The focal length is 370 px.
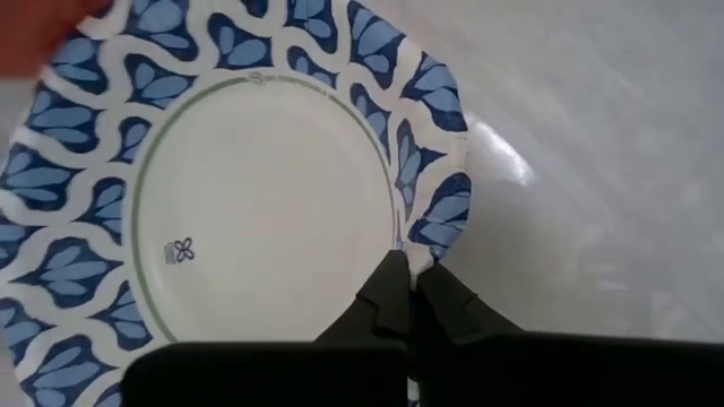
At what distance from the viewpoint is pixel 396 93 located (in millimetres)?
129

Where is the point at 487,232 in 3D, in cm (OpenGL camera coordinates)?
(5.0, -1.1, -14.7)

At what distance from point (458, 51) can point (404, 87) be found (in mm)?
47

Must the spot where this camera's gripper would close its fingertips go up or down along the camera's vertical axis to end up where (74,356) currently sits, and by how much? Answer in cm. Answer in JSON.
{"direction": "down", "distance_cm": 4.5}

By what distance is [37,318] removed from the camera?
0.152 meters

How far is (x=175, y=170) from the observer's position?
0.180 metres

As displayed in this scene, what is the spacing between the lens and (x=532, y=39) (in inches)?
5.75

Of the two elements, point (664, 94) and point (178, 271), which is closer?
point (664, 94)

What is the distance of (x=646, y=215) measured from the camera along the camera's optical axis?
13.1 centimetres

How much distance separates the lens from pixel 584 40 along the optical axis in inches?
5.53

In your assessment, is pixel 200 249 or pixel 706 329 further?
pixel 200 249

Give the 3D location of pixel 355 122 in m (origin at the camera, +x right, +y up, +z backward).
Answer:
(-0.003, 0.034, -0.151)

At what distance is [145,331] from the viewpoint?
16.8 cm

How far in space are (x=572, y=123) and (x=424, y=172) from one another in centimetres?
7.2

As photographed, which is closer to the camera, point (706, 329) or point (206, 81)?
point (706, 329)

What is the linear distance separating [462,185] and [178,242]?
140 millimetres

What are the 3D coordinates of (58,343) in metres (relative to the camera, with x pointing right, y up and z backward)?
(-0.128, -0.058, -0.152)

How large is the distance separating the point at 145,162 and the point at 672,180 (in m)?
0.224

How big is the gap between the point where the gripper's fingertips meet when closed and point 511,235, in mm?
60

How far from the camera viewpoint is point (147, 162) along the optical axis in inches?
7.09

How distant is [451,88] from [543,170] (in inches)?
2.14

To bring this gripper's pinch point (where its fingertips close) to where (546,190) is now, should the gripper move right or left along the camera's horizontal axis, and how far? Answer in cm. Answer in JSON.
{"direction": "right", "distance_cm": 6.0}

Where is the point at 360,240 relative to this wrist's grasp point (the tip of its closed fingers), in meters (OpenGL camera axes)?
(-0.012, 0.004, -0.045)

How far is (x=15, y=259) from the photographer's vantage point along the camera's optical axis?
15.5 centimetres
